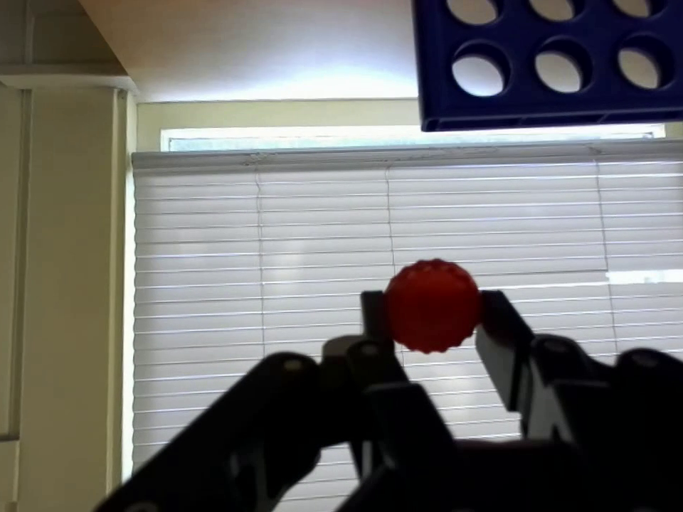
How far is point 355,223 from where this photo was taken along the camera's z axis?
2.529ft

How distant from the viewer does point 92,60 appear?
0.751 metres

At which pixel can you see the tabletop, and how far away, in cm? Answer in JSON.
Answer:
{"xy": [296, 67], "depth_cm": 66.8}

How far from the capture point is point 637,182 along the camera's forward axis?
82.5 cm

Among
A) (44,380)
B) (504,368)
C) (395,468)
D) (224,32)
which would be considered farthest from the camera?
(44,380)

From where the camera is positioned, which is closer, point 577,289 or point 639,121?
point 639,121

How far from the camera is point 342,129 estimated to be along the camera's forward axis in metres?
0.824

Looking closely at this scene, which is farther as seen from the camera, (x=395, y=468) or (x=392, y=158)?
(x=392, y=158)

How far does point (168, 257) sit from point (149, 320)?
0.303ft

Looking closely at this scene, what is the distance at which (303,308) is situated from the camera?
74.5 cm

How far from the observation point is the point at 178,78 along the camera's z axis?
0.678 m

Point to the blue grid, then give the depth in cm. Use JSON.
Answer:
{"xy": [605, 65], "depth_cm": 22.0}

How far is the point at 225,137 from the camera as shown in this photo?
2.645ft

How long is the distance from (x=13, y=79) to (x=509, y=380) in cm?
82.4

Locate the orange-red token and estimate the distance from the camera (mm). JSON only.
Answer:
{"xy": [432, 304], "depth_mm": 160}

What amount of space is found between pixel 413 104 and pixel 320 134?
156mm

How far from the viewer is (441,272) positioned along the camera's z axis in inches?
6.35

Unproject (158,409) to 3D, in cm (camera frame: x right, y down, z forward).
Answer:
(-24.9, 20.9, 70.7)

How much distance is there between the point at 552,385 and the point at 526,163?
2.514ft

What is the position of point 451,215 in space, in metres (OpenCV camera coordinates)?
(0.165, -0.062, 0.786)
